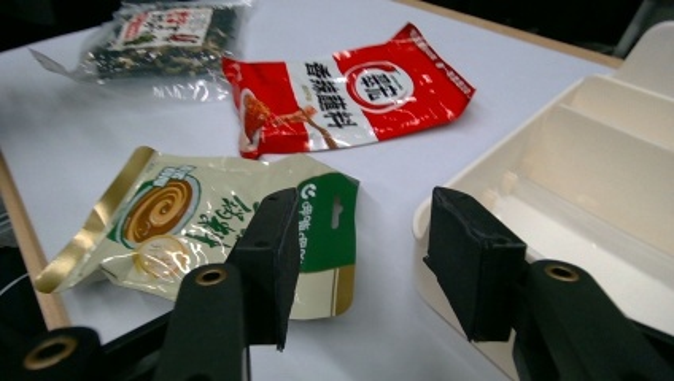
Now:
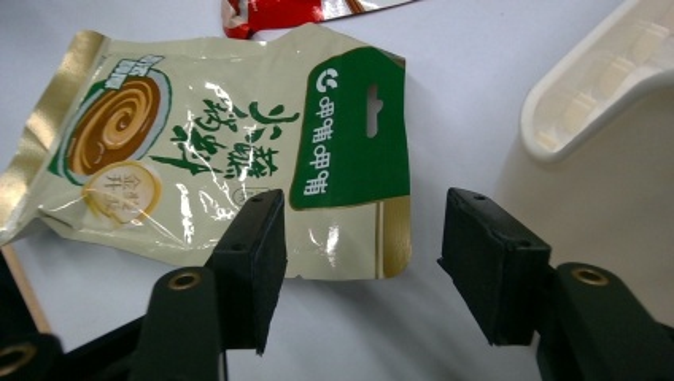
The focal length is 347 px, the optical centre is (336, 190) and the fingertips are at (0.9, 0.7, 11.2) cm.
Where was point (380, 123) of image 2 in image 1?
[340, 219]
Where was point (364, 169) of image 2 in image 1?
[328, 248]
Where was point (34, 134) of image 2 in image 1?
[98, 213]
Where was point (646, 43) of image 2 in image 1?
[507, 182]
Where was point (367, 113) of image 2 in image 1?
[333, 213]
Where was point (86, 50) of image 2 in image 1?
[140, 159]
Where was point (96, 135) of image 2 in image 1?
[145, 216]
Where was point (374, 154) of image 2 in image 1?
[334, 239]
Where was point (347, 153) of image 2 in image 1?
[318, 238]
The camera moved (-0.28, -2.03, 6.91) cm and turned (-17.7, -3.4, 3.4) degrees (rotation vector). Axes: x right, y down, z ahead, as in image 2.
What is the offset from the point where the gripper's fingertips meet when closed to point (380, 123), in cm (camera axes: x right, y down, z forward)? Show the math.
Same point in image 1: (340, 219)
Lens distortion: small
Without the rotation = (340, 219) rotated by (17.7, 3.4, -3.4) degrees = (360, 109)
Disparity in x = 360 − 380 = -20 px
Pixels from centre = 360 − 336 = 24 px
Depth = (focal length × move right − pixels from centre × move ahead) ÷ disparity = (347 × (-0.28) − 24 × 6.91) ÷ (-20) = (-97.16 − 165.84) ÷ (-20) = -263 ÷ (-20) = 13.2 cm
Right of the camera = (x − centre x) × depth ÷ focal length = (380 − 336) × 13.2 ÷ 347 = 1.7 cm
Down from the camera = (y − centre y) × depth ÷ focal length = (123 − 190) × 13.2 ÷ 347 = -2.5 cm
Offset = (right, down, depth) − fingertips = (1.7, -2.5, 13.2) − (0.9, 0.7, 11.2) = (0.8, -3.2, 2.0) cm
If I closed now, would that point be between the fingertips? no
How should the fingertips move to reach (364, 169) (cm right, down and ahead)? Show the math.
Same point in image 1: (328, 248)
Lens distortion: small
Without the rotation = (328, 248) rotated by (17.7, 3.4, -3.4) degrees = (349, 140)
Disparity in y = 140 − 169 = -29 px
Pixels from centre = 140 − 190 = -50 px
Depth = (focal length × move down − pixels from centre × move ahead) ÷ disparity = (347 × (-2.03) − (-50) × 6.91) ÷ (-29) = (-704.41 − (-345.5)) ÷ (-29) = -358.91 ÷ (-29) = 12.4 cm
Right of the camera = (x − centre x) × depth ÷ focal length = (364 − 336) × 12.4 ÷ 347 = 1.0 cm
Down from the camera = (y − centre y) × depth ÷ focal length = (169 − 190) × 12.4 ÷ 347 = -0.8 cm
Offset = (right, down, depth) − fingertips = (1.0, -0.8, 12.4) − (0.9, 0.7, 11.2) = (0.1, -1.5, 1.2) cm
If I closed now, would that point be between the fingertips? maybe
